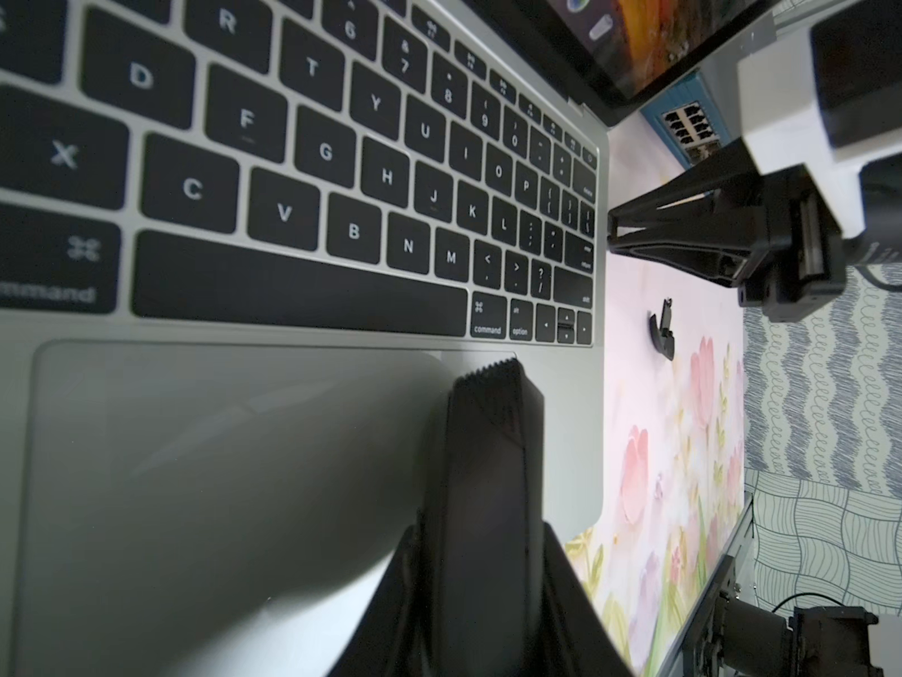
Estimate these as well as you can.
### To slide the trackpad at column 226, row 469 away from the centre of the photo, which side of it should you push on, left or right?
right

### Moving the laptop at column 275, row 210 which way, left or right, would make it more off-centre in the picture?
left

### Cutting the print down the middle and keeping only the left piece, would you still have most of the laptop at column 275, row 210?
yes

